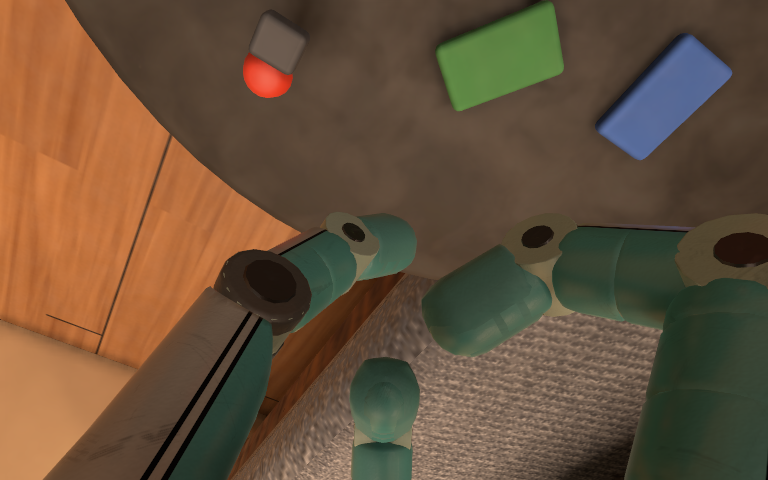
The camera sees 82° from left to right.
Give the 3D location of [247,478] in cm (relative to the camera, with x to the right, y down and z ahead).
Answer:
(-19.7, 34.4, 63.3)

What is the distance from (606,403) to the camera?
0.422 m

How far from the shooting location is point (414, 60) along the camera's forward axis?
0.243 metres

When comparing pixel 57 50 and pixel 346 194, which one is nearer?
pixel 346 194

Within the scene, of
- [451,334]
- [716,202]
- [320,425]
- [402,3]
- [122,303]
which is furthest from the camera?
[122,303]

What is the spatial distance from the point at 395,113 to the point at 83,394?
44.75 inches

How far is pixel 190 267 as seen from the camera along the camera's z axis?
0.933 metres

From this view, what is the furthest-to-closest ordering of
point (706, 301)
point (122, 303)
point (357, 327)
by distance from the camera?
point (122, 303), point (357, 327), point (706, 301)

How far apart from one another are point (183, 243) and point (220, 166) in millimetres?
684

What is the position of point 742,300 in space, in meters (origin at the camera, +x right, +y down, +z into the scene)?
(0.049, 0.008, 0.060)

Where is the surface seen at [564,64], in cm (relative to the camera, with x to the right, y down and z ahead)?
(9.9, -9.7, 24.2)

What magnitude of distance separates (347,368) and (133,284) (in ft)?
2.326

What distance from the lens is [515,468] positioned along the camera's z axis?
1.631ft

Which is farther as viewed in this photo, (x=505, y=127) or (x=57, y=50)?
(x=57, y=50)

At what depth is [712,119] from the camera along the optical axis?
0.256 m

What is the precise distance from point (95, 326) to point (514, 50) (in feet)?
3.806

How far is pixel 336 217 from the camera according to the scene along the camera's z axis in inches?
4.48

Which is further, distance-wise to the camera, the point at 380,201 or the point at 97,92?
the point at 97,92

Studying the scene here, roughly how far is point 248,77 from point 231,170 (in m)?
0.094

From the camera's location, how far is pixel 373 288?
0.574 meters

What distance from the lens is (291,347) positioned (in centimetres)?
106.8

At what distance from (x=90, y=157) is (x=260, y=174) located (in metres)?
0.683

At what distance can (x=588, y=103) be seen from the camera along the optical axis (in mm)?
253
